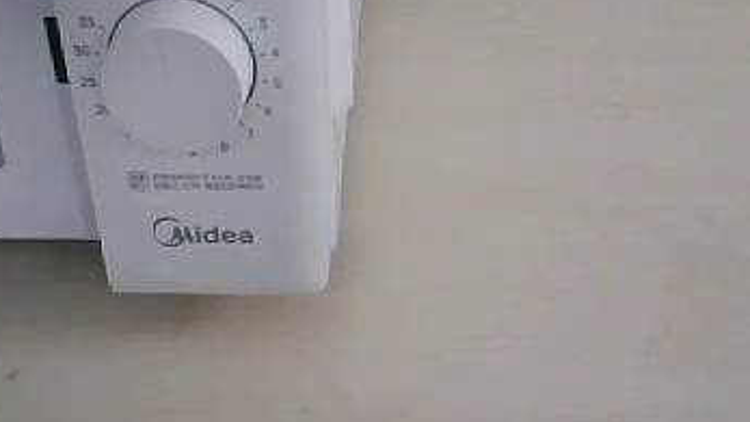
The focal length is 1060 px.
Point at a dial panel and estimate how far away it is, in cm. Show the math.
Pixel: (184, 78)
Opposite edges: (151, 145), (203, 3)
Size in pixels = sqrt((203 - 151)^2 + (145 - 3)^2) = 151 px
Physical size ≈ 4.8 cm
Distance from the camera = focal length * physical size / size in pixels = 1060 * 4.8 / 151 = 33.7 cm
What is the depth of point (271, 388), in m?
0.38
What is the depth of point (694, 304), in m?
0.41
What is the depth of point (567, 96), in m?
0.54
